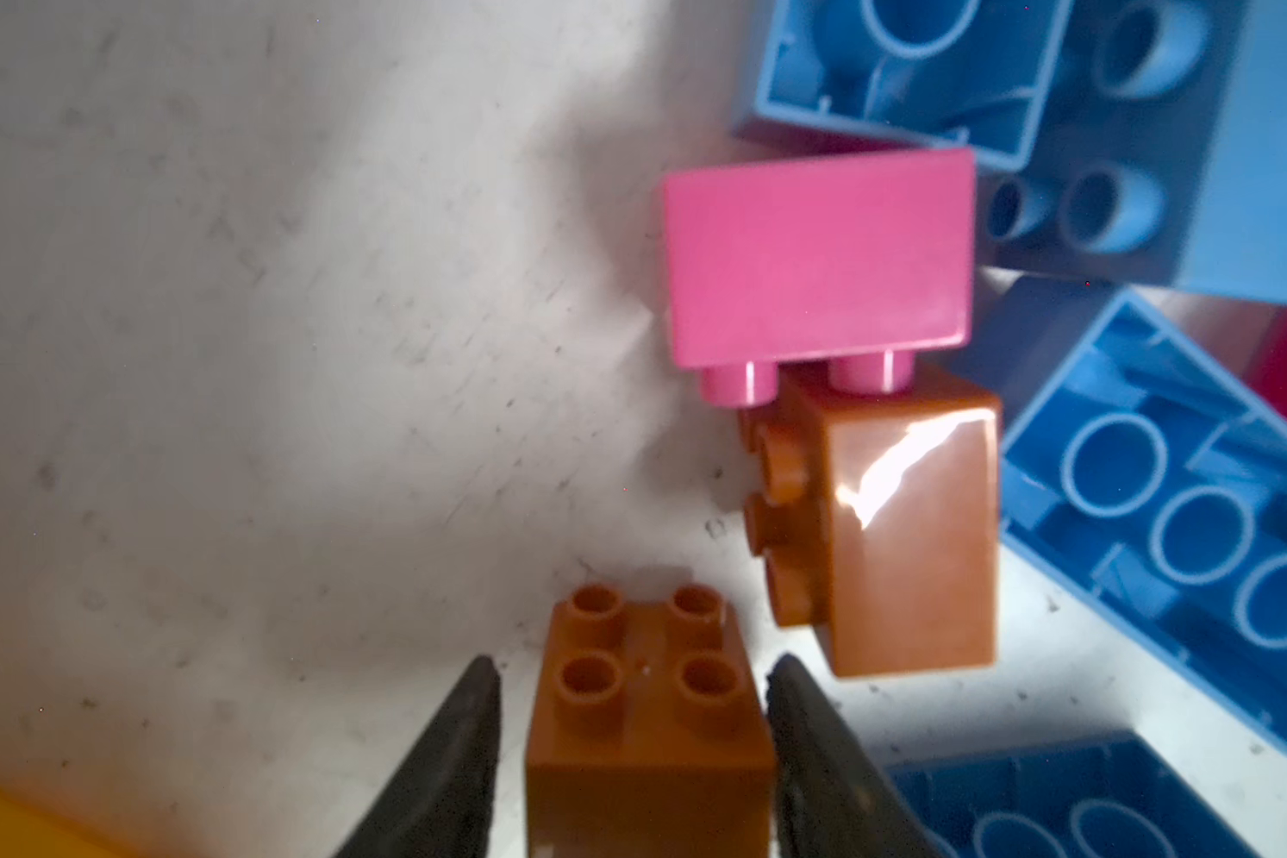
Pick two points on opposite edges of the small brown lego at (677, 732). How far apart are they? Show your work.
Physical span ~ 3.1 cm
Opposite edges: (530, 732), (769, 732)
Apparent span = 769 - 530 = 239 px
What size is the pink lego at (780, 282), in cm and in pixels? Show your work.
Physical span ~ 3.1 cm
Opposite edges: (670, 293), (972, 265)
Apparent span = sqrt((972 - 670)**2 + (293 - 265)**2) = 303 px
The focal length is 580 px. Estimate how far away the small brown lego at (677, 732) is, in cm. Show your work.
Distance from the camera = focal length * physical span / apparent span = 580 * 3.1 / 239 = 7.5 cm
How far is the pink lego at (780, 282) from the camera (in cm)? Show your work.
Distance from the camera = focal length * physical span / apparent span = 580 * 3.1 / 303 = 5.9 cm
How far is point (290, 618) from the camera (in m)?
0.103
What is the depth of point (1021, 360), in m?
0.079
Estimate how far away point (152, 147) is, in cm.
8.8
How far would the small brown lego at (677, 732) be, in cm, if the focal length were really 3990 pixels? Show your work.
Distance from the camera = focal length * physical span / apparent span = 3990 * 3.1 / 239 = 51.8 cm
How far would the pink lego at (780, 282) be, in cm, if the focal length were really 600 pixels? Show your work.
Distance from the camera = focal length * physical span / apparent span = 600 * 3.1 / 303 = 6.1 cm
